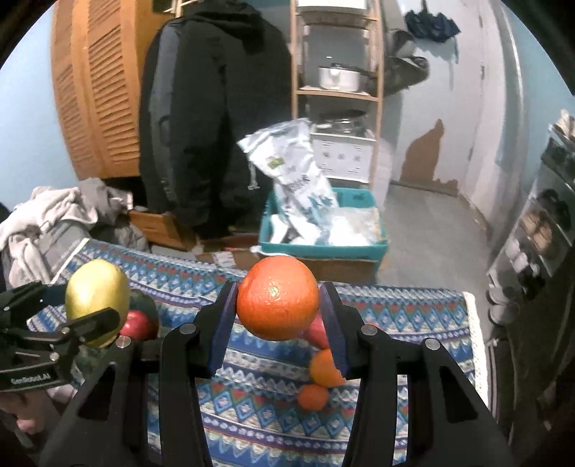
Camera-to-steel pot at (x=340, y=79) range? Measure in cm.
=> 59.0 centimetres.
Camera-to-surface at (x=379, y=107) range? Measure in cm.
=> 58.7 centimetres.
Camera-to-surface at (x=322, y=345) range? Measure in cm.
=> 32.0 centimetres.
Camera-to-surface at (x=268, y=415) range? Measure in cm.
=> 25.7 centimetres.
